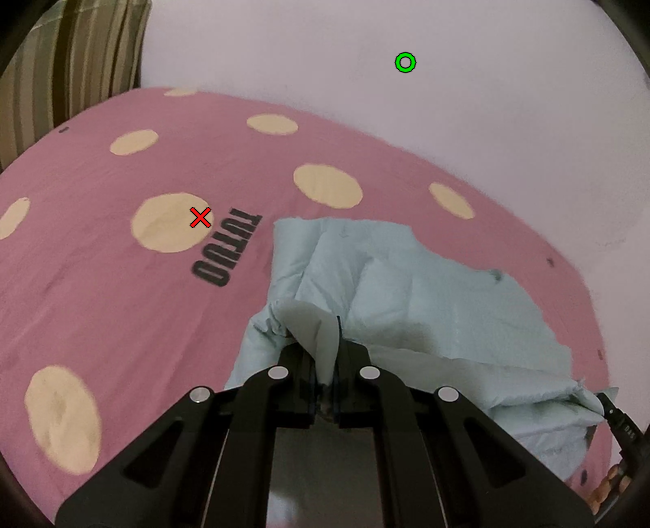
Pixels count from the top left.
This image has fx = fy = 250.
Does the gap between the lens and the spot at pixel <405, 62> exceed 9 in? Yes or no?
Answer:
yes
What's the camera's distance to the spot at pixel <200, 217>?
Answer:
10.5 in
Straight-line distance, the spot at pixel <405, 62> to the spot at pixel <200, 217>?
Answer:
20.9 in
